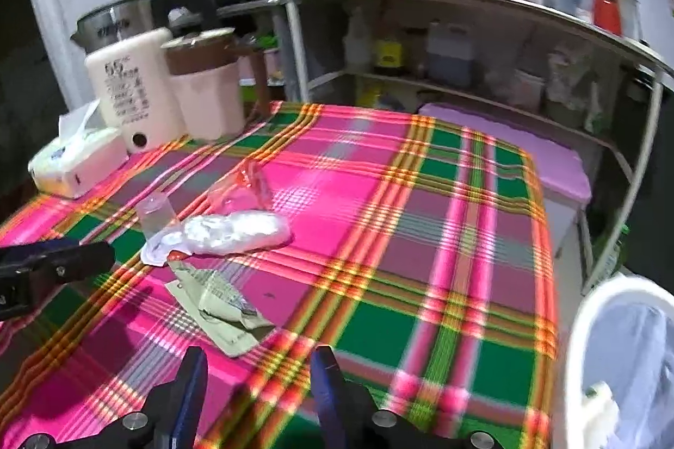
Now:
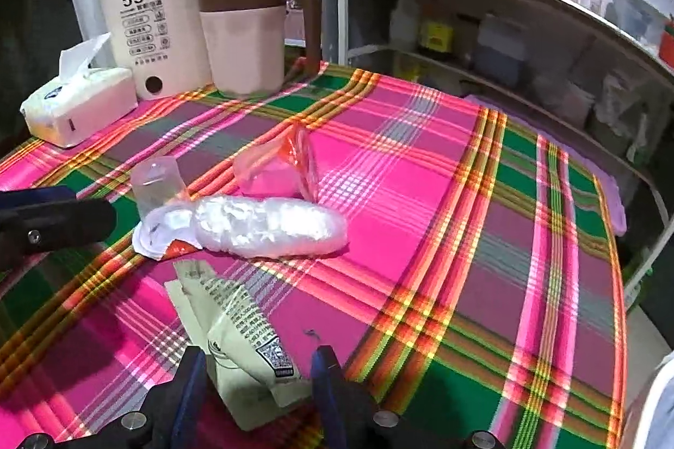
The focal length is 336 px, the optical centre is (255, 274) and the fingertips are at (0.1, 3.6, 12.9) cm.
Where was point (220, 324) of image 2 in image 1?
[206, 298]
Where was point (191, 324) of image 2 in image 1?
[187, 303]
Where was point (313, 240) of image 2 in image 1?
[265, 235]
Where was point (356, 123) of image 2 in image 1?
[303, 150]
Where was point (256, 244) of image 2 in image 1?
[227, 244]
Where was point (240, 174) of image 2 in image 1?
[214, 202]
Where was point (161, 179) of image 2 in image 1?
[158, 208]
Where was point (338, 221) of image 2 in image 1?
[282, 219]
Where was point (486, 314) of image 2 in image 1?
[402, 267]
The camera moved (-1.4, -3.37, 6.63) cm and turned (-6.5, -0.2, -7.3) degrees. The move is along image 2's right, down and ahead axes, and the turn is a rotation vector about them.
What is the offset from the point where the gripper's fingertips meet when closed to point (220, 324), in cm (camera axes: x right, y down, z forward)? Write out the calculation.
Match in image 1: (206, 298)
Lens distortion: small
Corrected for the turn = (206, 298) rotated by (6.5, 0.2, 7.3) degrees = (207, 254)
Disparity in y = 254 − 324 = -70 px
Pixels from centre = 254 − 274 = -20 px
Depth = (focal length × move down − pixels from centre × move ahead) ÷ disparity = (336 × (-3.37) − (-20) × 6.63) ÷ (-70) = (-1132.32 − (-132.6)) ÷ (-70) = -999.72 ÷ (-70) = 14.3 cm
Right of the camera = (x − centre x) × depth ÷ focal length = (220 − 255) × 14.3 ÷ 336 = -1.5 cm
Down from the camera = (y − centre y) × depth ÷ focal length = (324 − 274) × 14.3 ÷ 336 = 2.1 cm
Offset = (right, down, depth) − fingertips = (-1.5, 2.1, 14.3) − (0.1, 3.6, 12.9) = (-1.6, -1.5, 1.4) cm
Between the fingers? no
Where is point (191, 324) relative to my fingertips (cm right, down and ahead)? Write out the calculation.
Match in image 1: (187, 303)
Lens distortion: small
Corrected for the turn = (187, 303) rotated by (6.5, 0.2, 7.3) degrees = (188, 256)
Disparity in y = 256 − 324 = -68 px
Pixels from centre = 256 − 274 = -18 px
Depth = (focal length × move down − pixels from centre × move ahead) ÷ disparity = (336 × (-3.37) − (-18) × 6.63) ÷ (-68) = (-1132.32 − (-119.34)) ÷ (-68) = -1012.98 ÷ (-68) = 14.9 cm
Right of the camera = (x − centre x) × depth ÷ focal length = (191 − 255) × 14.9 ÷ 336 = -2.8 cm
Down from the camera = (y − centre y) × depth ÷ focal length = (324 − 274) × 14.9 ÷ 336 = 2.2 cm
Offset = (right, down, depth) − fingertips = (-2.8, 2.2, 14.9) − (0.1, 3.6, 12.9) = (-2.9, -1.4, 2.0) cm
Between the fingers? no
